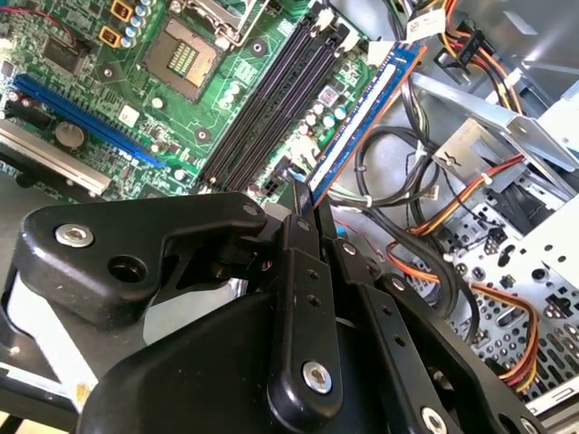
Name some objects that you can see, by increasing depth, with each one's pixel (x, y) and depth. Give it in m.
1. orange wire bundle: [523, 374], 0.200 m
2. green motherboard: [165, 76], 0.248 m
3. black cable bundle: [429, 250], 0.251 m

